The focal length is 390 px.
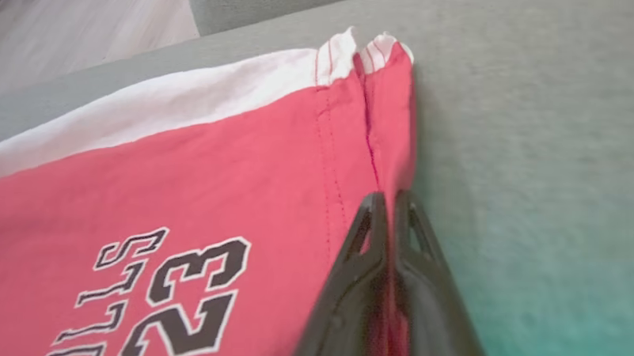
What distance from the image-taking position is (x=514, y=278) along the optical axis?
9.9 cm

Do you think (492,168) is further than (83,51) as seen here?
No

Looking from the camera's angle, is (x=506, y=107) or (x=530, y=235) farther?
(x=506, y=107)

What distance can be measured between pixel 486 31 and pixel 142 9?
134.5 centimetres

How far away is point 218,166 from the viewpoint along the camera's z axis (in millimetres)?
161

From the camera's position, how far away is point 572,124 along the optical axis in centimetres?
11.5

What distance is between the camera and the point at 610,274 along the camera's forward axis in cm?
9.0

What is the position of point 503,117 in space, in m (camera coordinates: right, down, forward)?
(0.065, -0.021, 0.127)

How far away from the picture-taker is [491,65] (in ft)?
0.47

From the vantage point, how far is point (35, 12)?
1.68 meters

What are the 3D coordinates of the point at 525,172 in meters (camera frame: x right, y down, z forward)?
(0.065, -0.002, 0.113)

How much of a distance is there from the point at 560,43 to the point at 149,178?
17.2 cm

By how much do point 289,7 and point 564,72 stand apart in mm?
300

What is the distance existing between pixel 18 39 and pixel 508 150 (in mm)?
1932

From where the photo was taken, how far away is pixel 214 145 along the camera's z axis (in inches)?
6.62

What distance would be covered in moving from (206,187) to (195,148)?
0.02 meters

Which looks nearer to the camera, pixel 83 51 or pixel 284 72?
pixel 284 72

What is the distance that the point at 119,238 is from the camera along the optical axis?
0.524 feet

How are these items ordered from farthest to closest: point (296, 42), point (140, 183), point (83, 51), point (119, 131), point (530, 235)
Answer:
point (83, 51) → point (296, 42) → point (119, 131) → point (140, 183) → point (530, 235)

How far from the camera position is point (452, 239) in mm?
113

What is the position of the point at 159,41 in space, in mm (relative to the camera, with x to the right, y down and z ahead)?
(-414, -365, 1114)

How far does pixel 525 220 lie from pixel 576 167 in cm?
2.4

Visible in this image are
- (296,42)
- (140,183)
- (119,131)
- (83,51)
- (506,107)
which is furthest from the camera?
(83,51)
